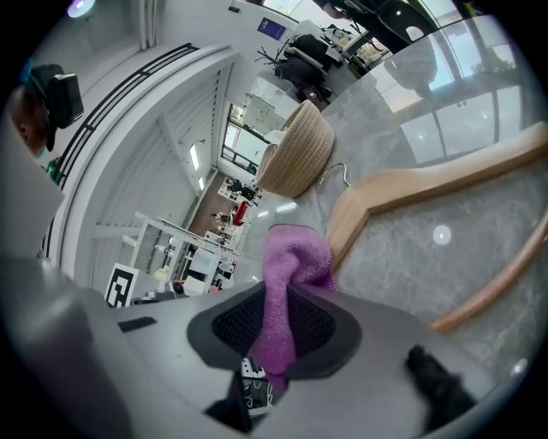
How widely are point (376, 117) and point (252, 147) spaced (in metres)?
4.921

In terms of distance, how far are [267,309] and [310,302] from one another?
1.45 inches

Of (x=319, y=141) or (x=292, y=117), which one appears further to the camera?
(x=292, y=117)

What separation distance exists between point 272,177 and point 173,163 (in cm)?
374.0

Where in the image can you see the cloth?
(290, 257)

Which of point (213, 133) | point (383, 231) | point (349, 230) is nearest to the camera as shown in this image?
point (383, 231)

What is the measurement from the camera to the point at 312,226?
190 millimetres

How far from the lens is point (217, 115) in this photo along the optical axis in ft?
10.009

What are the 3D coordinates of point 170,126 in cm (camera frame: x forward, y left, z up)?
(155.2, 182.6, 162.1)

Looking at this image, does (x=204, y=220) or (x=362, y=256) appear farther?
(x=204, y=220)

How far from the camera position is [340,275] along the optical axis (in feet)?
0.374

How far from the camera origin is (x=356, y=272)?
0.102 m

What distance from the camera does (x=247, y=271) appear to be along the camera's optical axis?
13.49 inches

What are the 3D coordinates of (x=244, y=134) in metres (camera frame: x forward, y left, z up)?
(3.862, 1.109, 2.948)

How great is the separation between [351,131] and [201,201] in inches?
209.83

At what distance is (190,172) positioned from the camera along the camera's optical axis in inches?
137.91

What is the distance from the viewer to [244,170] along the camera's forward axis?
15.824ft

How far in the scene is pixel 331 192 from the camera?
18.3 centimetres

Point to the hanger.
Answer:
(428,184)
